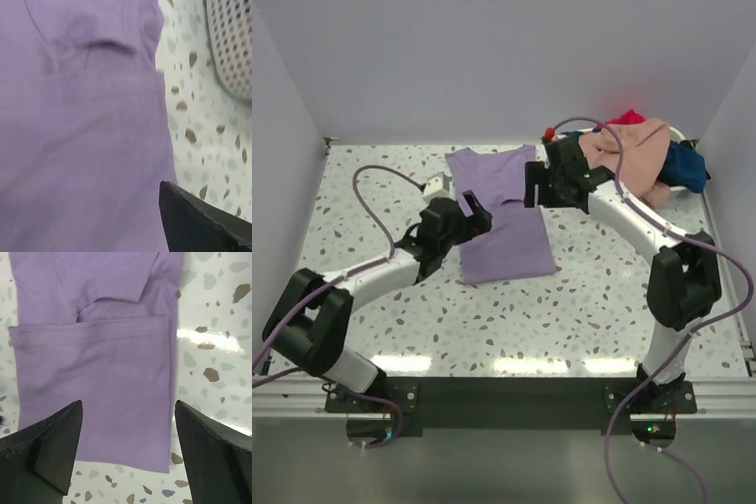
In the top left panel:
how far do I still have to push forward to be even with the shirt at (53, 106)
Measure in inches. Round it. Estimated 5 in.
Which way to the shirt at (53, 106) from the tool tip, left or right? left
